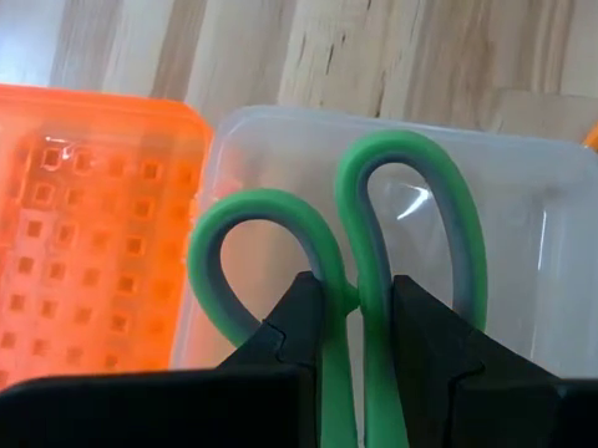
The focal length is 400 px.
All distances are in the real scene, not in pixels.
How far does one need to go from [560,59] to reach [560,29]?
1.3 cm

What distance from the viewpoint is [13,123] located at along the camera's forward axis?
19.7 centimetres

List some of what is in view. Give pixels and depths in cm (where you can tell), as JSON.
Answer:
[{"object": "clear supply box", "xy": [553, 224]}, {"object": "orange tray", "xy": [54, 213], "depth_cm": 19.7}, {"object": "green-handled scissors", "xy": [371, 268], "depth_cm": 9.6}]

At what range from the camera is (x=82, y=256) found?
0.19 m

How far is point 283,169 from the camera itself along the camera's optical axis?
176 mm

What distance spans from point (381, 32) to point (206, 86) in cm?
8.4

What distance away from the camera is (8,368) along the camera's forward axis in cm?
19.0

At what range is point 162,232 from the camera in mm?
182

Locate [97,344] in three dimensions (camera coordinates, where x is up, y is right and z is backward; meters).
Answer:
(-0.053, -0.088, -0.182)

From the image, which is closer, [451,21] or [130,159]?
[451,21]

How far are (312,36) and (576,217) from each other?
135mm

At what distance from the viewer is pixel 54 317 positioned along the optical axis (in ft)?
0.62

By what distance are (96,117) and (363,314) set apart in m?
0.17

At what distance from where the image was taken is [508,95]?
0.522ft

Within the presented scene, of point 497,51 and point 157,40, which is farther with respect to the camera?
point 157,40

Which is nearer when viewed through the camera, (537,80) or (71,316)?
(537,80)

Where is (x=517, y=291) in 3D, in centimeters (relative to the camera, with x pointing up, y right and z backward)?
(-2.6, 8.4, -14.8)

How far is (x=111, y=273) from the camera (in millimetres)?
186
